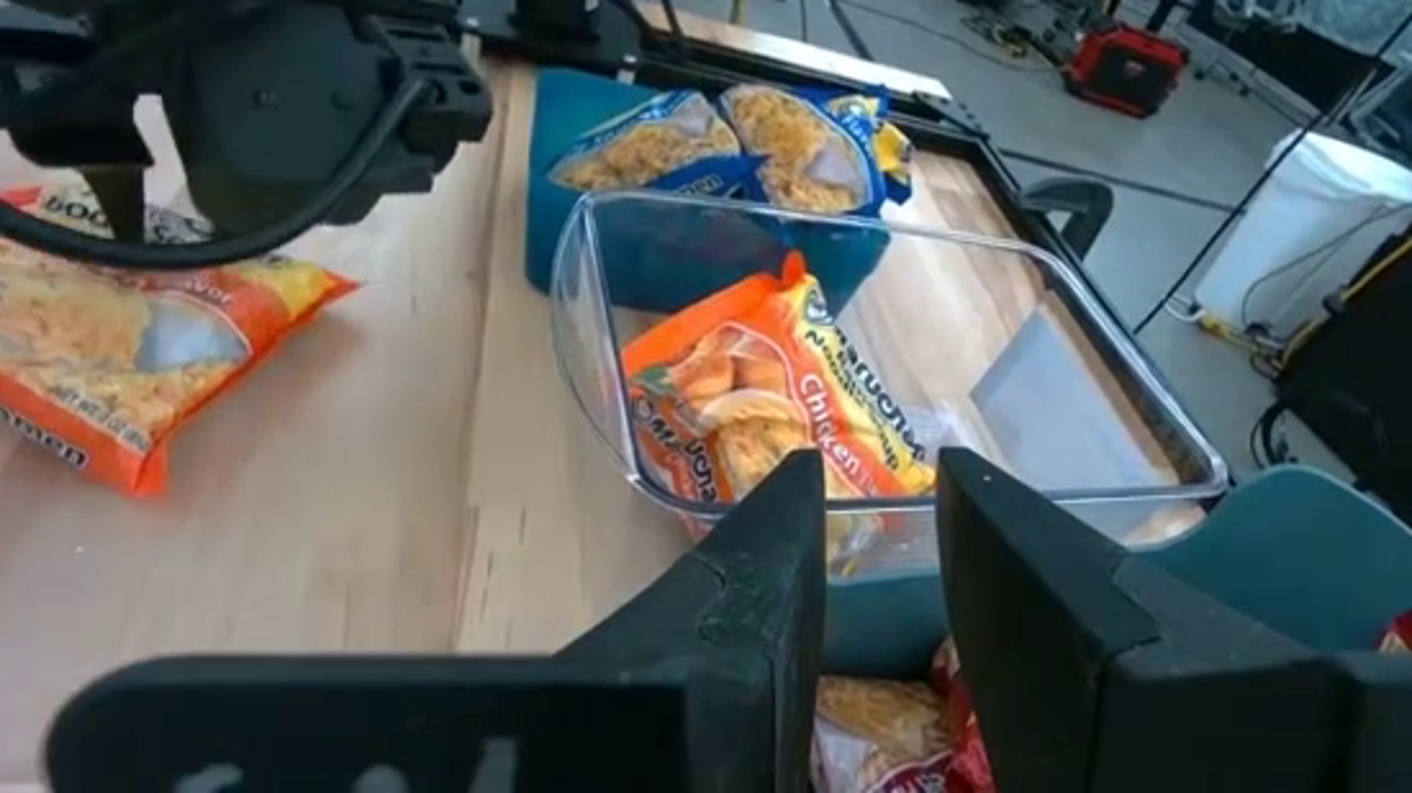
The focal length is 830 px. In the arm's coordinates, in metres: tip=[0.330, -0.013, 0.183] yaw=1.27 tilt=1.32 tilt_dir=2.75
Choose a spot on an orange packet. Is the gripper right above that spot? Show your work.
Orange packet: at (124, 342)
Going straight down, the gripper lands: below the picture
Offset right in the picture: about -0.195 m
Offset up in the picture: about 0.136 m
Picture right, in the arm's axes = (cos(yaw), sin(yaw)) = (cos(1.27), sin(1.27)) = (0.296, 0.955)
Picture up, in the arm's axes = (-sin(yaw), cos(yaw)) = (-0.955, 0.296)
Move = offset right * picture right + offset up * picture up = -0.195 * (0.296, 0.955) + 0.136 * (-0.955, 0.296) = (-0.188, -0.146) m
New position = tip + move = (0.330, -0.013) + (-0.188, -0.146) = (0.142, -0.159) m
Distance to move = sqrt((-0.188)^2 + (-0.146)^2) = 0.238 m
Lined up (within 0.02 m)? 0.238 >= 0.02, so no
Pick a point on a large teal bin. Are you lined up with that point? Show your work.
Large teal bin: at (1297, 553)
Going straight down, the gripper lands: below the picture
Offset right in the picture: about 0.222 m
Offset up in the picture: about 0.132 m
Picture right, in the arm's axes = (cos(yaw), sin(yaw)) = (cos(1.27), sin(1.27)) = (0.296, 0.955)
Picture up, in the arm's axes = (-sin(yaw), cos(yaw)) = (-0.955, 0.296)
Move = offset right * picture right + offset up * picture up = 0.222 * (0.296, 0.955) + 0.132 * (-0.955, 0.296) = (-0.060, 0.251) m
New position = tip + move = (0.330, -0.013) + (-0.060, 0.251) = (0.270, 0.238) m
Distance to move = sqrt((-0.060)^2 + 0.251^2) = 0.258 m
Lined up (within 0.02 m)? 0.258 >= 0.02, so no
